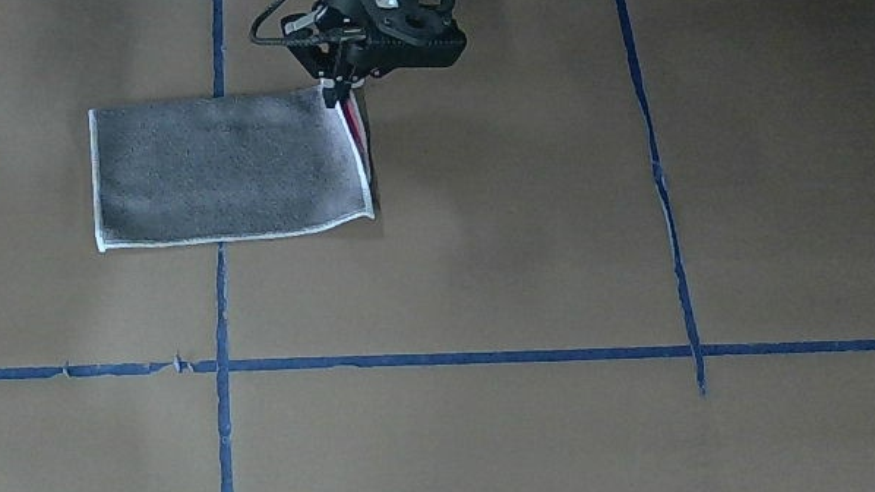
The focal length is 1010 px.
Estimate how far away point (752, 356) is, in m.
0.857
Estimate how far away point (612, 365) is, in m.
0.850
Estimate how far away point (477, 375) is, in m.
0.842
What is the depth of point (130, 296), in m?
0.856
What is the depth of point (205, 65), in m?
0.956
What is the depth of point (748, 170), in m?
0.932
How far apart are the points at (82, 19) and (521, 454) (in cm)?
56.7
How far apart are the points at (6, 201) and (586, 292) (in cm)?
51.2
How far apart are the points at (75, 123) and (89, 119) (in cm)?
1.4
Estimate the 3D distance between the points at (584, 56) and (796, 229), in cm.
24.9
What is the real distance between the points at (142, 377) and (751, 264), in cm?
53.9
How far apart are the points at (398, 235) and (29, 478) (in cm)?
36.7
